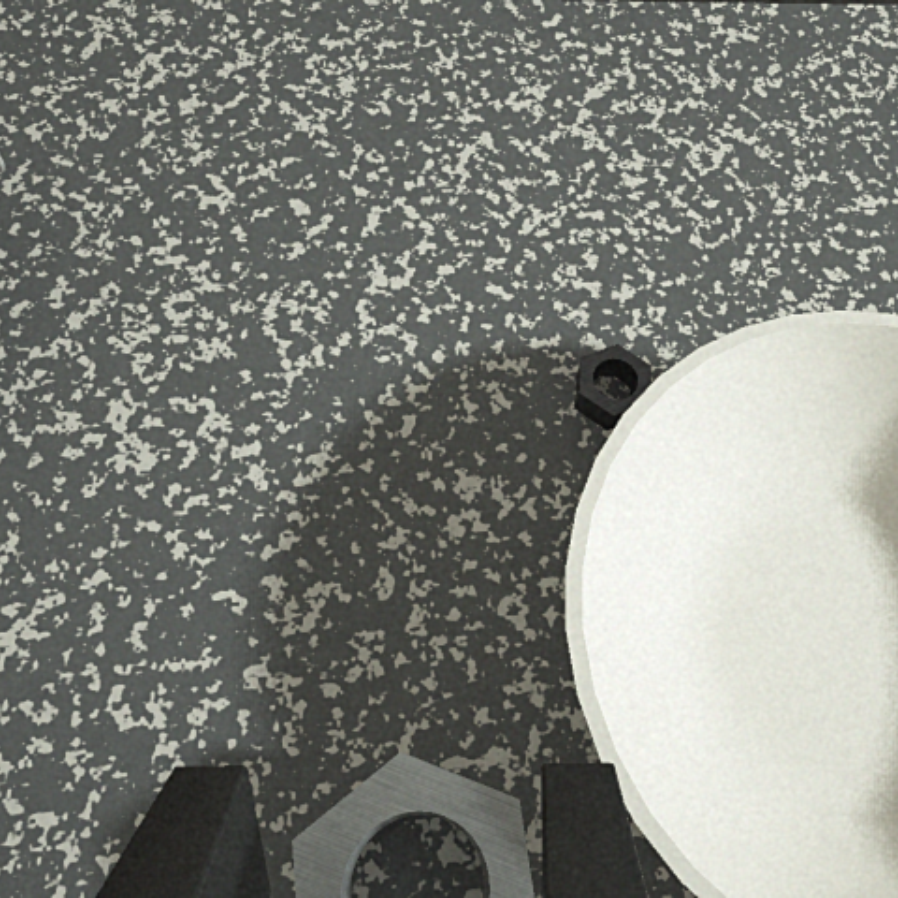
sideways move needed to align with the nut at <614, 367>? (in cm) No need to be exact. Right: 3 cm.
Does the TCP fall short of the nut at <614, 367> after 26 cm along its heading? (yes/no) No.
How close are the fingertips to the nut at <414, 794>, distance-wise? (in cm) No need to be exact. 5 cm.
